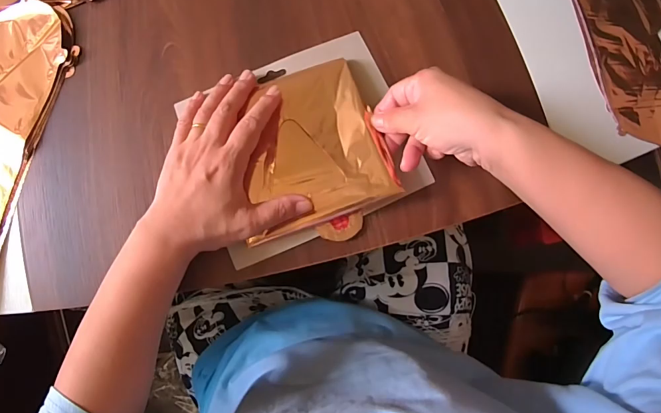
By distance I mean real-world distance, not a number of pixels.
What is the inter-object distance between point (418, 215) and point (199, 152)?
19.7cm

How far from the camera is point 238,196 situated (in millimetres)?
315

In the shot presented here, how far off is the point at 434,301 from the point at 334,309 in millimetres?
123

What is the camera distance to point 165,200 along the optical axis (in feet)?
0.997

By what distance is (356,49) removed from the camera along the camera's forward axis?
0.365 m

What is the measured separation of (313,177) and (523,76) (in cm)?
24.9

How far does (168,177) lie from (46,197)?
15.1 centimetres

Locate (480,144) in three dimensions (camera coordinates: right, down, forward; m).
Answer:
(0.106, -0.041, 0.272)

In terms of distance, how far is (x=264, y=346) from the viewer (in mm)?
466

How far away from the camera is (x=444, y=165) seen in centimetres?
36.7

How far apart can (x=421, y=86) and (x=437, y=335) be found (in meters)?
0.320

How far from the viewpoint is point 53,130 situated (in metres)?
0.343

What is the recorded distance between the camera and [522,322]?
0.732m

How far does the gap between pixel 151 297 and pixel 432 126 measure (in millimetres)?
244

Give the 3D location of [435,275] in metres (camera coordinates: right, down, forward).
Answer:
(0.130, 0.087, 0.493)

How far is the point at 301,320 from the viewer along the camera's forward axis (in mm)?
489

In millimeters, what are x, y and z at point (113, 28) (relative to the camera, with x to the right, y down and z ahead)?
(-231, -183, 357)

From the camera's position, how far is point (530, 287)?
0.719 metres
